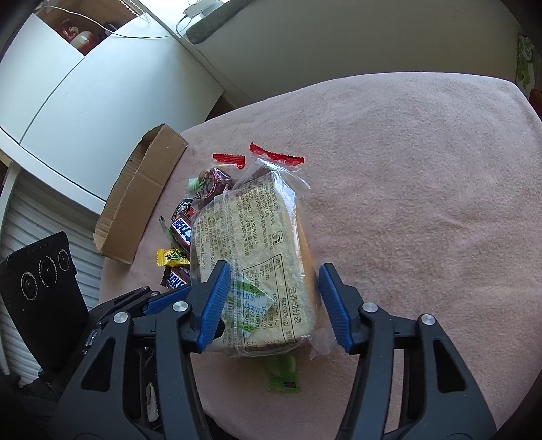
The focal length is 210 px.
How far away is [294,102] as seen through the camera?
244mm

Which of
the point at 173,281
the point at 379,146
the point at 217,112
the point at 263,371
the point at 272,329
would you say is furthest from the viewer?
the point at 217,112

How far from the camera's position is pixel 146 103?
50.0cm

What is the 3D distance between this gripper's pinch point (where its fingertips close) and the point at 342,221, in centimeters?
6.2

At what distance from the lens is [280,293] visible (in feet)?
0.336

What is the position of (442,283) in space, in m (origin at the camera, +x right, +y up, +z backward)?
(0.105, -0.043, -0.091)

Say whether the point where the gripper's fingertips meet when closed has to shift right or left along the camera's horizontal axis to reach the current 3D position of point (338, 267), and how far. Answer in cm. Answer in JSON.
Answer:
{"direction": "right", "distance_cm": 4.5}

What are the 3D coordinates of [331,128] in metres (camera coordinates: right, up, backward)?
(0.060, 0.086, -0.192)

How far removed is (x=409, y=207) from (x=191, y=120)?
73.6 centimetres

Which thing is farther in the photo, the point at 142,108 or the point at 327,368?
the point at 142,108

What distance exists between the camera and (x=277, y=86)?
2.177 ft

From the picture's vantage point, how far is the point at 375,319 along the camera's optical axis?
0.216ft

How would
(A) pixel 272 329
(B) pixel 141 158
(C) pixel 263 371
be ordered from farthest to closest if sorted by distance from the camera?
1. (B) pixel 141 158
2. (C) pixel 263 371
3. (A) pixel 272 329

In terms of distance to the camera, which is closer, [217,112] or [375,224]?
[375,224]

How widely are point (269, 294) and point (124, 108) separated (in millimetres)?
651

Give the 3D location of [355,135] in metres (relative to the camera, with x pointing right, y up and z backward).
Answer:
(0.077, 0.073, -0.174)

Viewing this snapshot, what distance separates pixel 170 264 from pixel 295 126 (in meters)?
0.204

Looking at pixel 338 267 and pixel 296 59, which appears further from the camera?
pixel 296 59

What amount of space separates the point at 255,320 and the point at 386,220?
10.6cm

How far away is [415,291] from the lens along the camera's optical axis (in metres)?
0.101

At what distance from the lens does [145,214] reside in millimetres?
307

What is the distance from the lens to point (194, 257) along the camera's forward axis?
5.76 inches

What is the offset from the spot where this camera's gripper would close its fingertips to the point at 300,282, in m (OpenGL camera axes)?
(0.013, 0.002, 0.029)

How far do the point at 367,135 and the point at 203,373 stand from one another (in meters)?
0.269

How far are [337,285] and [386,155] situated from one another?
12.0 cm

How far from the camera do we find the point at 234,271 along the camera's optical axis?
0.121 meters

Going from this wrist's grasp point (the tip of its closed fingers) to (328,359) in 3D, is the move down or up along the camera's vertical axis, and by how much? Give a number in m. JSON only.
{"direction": "down", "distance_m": 0.059}
